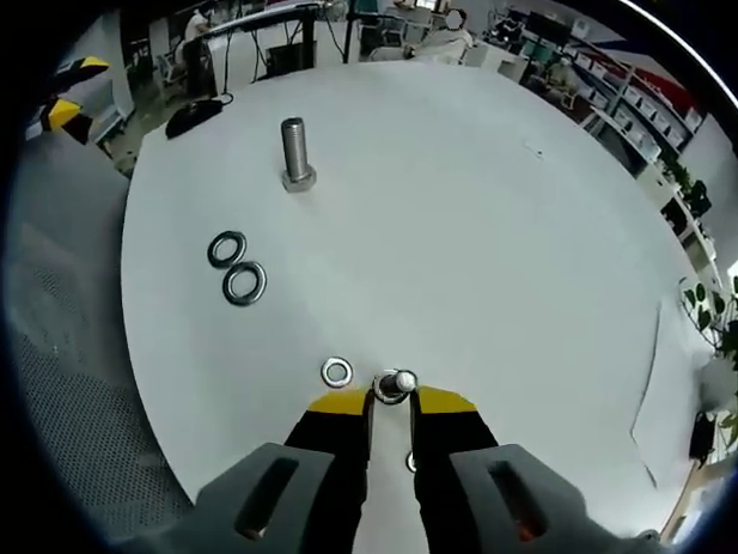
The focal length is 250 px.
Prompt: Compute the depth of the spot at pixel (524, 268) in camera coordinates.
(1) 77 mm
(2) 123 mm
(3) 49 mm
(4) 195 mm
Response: (4)

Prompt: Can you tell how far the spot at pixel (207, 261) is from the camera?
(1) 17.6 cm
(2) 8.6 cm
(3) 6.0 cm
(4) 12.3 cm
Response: (1)

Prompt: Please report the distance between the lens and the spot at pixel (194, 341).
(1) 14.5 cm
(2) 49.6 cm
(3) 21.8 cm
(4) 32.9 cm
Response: (1)

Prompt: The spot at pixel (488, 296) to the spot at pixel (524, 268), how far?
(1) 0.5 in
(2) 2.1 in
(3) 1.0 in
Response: (2)

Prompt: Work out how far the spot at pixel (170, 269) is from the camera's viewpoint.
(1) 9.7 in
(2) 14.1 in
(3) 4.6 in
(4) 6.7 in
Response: (4)

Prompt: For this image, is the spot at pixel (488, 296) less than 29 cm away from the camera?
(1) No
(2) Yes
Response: (2)

